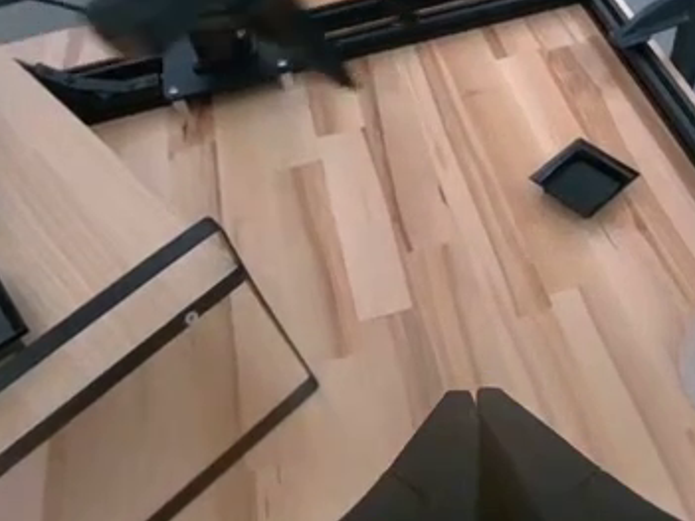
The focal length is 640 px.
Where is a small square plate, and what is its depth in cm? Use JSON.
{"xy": [581, 177], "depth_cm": 51.9}
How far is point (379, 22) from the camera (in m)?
0.65
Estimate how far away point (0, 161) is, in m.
0.39
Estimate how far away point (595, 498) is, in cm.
6.8
